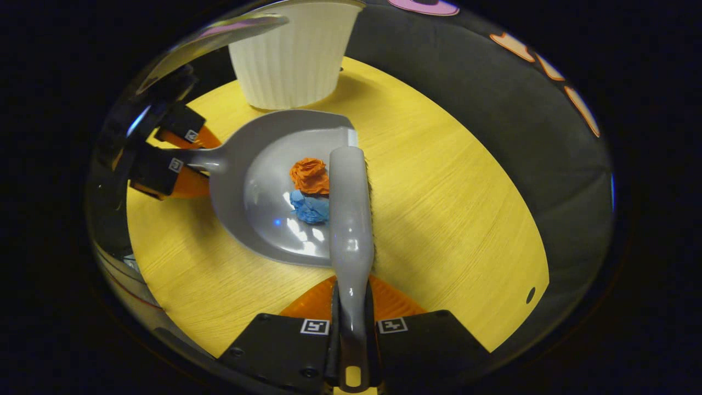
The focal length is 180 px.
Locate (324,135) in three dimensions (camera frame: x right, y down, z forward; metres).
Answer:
(-0.036, -0.095, 0.207)

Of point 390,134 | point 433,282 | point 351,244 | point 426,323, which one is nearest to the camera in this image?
point 426,323

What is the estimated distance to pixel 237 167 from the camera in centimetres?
16.6

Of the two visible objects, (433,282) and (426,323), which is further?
(433,282)

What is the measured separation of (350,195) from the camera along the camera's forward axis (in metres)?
0.136

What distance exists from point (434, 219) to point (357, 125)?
193mm

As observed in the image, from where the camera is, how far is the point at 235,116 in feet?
0.839

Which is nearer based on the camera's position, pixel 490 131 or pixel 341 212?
pixel 341 212

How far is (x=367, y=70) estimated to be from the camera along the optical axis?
0.344m

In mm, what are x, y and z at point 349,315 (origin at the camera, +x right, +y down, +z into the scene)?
(-2, 84, 92)

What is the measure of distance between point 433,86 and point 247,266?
56.3 centimetres

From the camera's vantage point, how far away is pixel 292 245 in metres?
0.164

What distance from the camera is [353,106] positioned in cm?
27.2

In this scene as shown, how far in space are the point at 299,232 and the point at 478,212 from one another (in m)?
0.247

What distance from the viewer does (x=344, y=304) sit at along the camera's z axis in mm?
99

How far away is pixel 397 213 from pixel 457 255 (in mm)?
105

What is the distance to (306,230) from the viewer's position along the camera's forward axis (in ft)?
0.561

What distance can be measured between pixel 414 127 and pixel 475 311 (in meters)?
0.350

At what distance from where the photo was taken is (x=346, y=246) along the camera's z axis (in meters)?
0.119

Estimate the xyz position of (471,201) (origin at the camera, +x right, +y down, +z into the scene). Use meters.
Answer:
(0.178, 0.000, 0.219)

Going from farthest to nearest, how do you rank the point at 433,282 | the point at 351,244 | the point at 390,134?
the point at 390,134 > the point at 433,282 > the point at 351,244

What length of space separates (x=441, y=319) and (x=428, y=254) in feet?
0.443

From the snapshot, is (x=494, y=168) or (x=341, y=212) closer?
(x=341, y=212)
